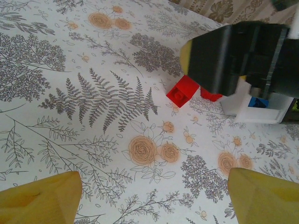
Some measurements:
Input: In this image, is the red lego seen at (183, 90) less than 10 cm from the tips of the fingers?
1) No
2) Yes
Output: 1
